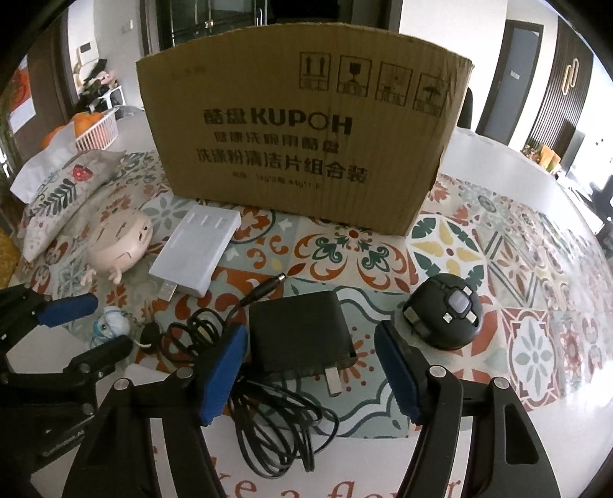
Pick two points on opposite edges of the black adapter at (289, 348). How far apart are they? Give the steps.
Actual size: about 5.1 cm
Opposite edges: (251, 354), (351, 339)
Size in pixels = sqrt((351 - 251)^2 + (354 - 339)^2) = 101 px
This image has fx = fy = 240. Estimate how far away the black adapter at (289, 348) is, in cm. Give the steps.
Distance from the camera = focal length * actual size / size in pixels = 240 * 5.1 / 101 = 12.1 cm
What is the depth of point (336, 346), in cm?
11.3
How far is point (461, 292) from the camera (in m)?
0.132
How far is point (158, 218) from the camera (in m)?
0.200
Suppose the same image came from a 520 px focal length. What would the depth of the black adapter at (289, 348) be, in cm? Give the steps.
Distance from the camera = focal length * actual size / size in pixels = 520 * 5.1 / 101 = 26.3 cm
